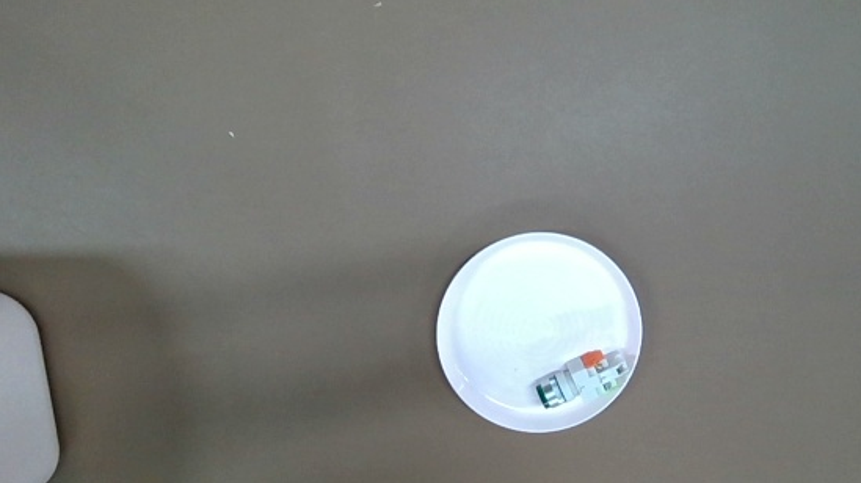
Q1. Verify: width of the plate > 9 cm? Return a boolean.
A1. true

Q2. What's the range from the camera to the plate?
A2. It's roughly 55.4 cm from the lens.

